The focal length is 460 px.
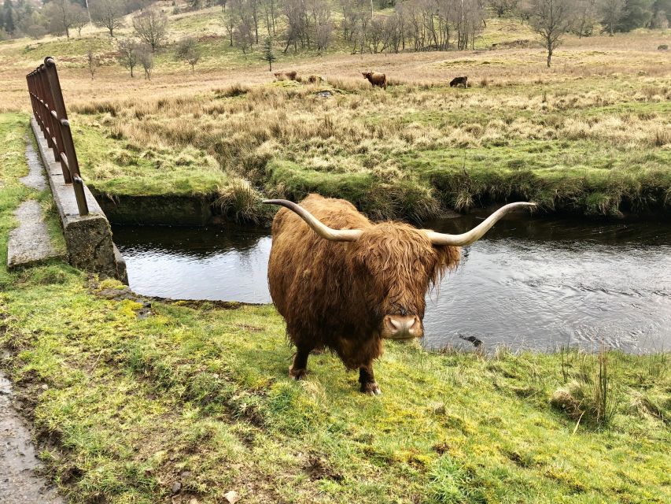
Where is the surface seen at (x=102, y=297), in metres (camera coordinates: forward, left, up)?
(5.10, 2.58, -0.50)

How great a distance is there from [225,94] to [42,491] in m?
27.8

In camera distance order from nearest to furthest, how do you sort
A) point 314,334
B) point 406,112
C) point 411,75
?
1. point 314,334
2. point 406,112
3. point 411,75

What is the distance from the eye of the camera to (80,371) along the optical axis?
12.1ft

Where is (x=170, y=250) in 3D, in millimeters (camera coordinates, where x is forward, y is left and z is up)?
(11250, 4043, 29)

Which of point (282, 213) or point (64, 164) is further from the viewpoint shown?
point (64, 164)

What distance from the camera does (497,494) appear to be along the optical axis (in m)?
2.83

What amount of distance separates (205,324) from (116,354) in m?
1.59

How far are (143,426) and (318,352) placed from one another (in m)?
2.27

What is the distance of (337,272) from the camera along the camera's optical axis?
382 cm

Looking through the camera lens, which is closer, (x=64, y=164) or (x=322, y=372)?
(x=322, y=372)

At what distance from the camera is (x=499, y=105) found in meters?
22.7

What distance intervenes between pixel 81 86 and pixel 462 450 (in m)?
53.3

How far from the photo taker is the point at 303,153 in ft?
54.3

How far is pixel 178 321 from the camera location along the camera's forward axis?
5004 mm

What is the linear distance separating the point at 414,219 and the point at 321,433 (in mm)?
10488

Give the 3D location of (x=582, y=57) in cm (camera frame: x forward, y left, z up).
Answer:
(5091, -2735, 2156)

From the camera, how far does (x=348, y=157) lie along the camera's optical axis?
16.1 m

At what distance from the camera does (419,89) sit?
29.3m

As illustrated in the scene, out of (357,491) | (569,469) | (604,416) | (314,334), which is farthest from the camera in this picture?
(604,416)

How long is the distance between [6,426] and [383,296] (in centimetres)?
272

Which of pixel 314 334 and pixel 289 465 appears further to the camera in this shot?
pixel 314 334

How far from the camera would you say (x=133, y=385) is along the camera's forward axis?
3584mm
